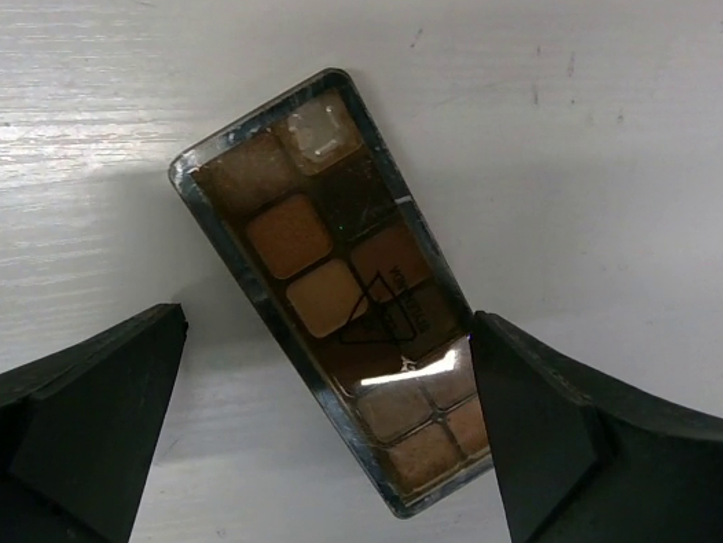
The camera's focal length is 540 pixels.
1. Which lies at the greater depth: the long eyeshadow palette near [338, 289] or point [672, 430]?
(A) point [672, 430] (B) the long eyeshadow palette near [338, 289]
(B)
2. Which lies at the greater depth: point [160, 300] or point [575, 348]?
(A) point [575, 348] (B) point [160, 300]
(A)
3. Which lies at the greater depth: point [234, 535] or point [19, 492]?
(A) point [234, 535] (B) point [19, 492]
(A)
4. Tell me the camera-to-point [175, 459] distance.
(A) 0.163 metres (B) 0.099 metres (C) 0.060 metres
(A)
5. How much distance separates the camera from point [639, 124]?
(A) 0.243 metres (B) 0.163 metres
(B)
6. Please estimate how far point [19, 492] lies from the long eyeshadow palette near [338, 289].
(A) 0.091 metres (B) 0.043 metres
(A)
